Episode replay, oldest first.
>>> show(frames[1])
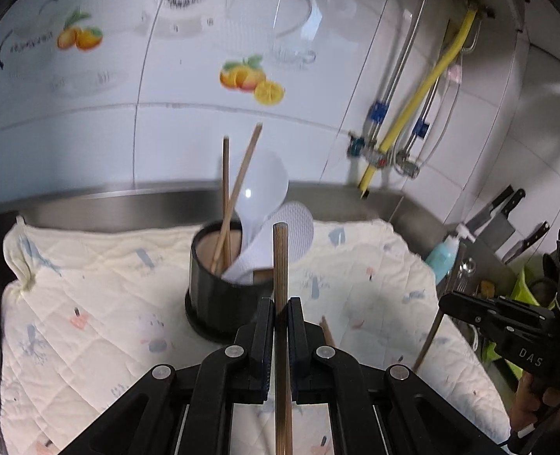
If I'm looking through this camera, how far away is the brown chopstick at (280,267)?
The distance between the camera and the brown chopstick at (280,267) comes out to 11.7 cm.

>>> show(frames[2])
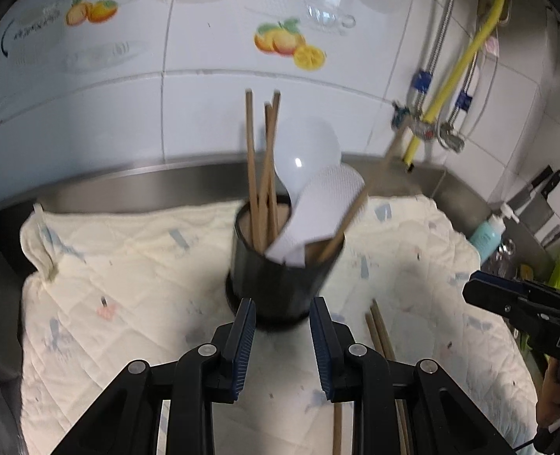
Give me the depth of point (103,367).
From where the picture was taken, point (103,367) is about 16.6 cm away.

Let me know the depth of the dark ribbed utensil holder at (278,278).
From the viewpoint of this photo, the dark ribbed utensil holder at (278,278) is 19.1 cm away.

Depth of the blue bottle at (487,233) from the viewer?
The photo places the blue bottle at (487,233) at a depth of 38.8 cm.

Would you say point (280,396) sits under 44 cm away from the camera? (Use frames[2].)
Yes.

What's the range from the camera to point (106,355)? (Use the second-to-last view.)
Looking through the camera, point (106,355) is about 19.1 cm away.

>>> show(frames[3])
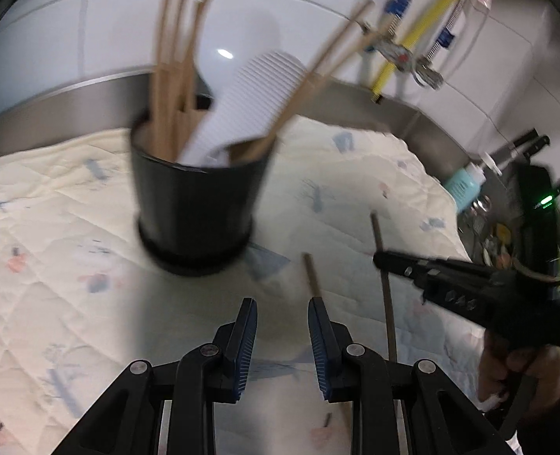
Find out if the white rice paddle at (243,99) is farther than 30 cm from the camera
No.

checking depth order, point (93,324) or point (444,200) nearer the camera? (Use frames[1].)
Of point (93,324) and point (444,200), nearest the camera position is point (93,324).

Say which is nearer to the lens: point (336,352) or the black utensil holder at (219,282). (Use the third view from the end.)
Measured from the camera, the closer of point (336,352) and the black utensil holder at (219,282) is point (336,352).

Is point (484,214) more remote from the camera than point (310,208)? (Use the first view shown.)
Yes.

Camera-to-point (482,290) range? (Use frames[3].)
The camera is separated from point (482,290) by 9.2 cm.

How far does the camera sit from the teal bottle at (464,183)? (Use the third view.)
The teal bottle at (464,183) sits 37.6 cm from the camera.

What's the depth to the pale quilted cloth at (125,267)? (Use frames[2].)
In camera coordinates, the pale quilted cloth at (125,267) has a depth of 26.4 cm.

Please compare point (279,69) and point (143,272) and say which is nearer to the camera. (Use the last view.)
When point (279,69) and point (143,272) are compared by distance to the camera, the closer is point (279,69).

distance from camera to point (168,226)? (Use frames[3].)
Point (168,226) sits 14.7 cm from the camera.

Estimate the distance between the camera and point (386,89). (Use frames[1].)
Measured from the camera, point (386,89) is 34.8 cm away.

